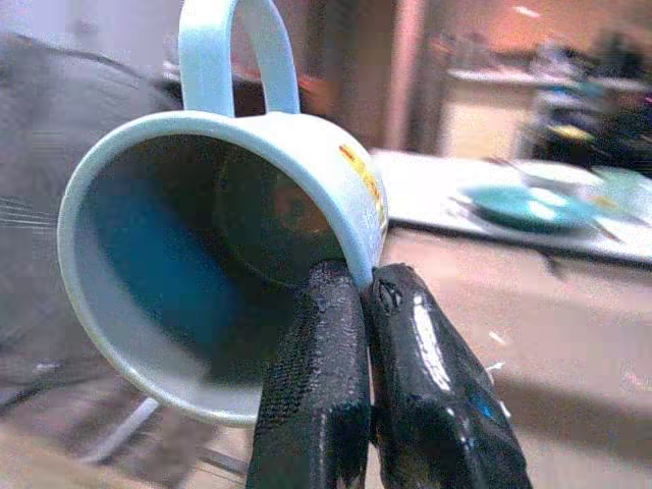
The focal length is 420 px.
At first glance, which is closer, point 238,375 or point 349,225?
point 349,225

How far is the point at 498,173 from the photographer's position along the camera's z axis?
39.58 inches

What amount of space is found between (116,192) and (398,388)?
0.09 meters

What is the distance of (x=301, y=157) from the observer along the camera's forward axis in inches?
3.41

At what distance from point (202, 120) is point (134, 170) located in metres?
0.03

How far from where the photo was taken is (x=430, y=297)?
0.07 m

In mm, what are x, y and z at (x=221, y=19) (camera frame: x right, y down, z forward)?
(-25, -53, 97)

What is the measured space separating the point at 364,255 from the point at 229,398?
0.06 m

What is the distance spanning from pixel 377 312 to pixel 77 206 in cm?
7.2

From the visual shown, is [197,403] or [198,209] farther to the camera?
[198,209]

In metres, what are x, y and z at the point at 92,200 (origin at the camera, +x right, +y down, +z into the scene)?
(-0.056, -0.010, 0.098)

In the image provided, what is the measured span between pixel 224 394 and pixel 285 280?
64 mm

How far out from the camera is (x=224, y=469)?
0.89 m

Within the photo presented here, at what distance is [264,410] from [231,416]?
5.2 cm

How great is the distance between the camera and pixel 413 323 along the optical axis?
0.220 feet

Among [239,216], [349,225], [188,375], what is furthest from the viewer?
[239,216]

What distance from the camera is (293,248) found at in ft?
0.54

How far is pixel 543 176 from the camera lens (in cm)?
84.7

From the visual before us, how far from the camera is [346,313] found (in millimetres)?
72

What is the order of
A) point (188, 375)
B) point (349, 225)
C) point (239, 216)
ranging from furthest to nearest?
point (239, 216) > point (188, 375) > point (349, 225)

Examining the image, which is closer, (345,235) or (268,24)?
(345,235)

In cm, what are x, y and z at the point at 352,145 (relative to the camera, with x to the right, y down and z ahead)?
(0.7, -2.9, 12.3)

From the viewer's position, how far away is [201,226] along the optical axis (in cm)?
15.4
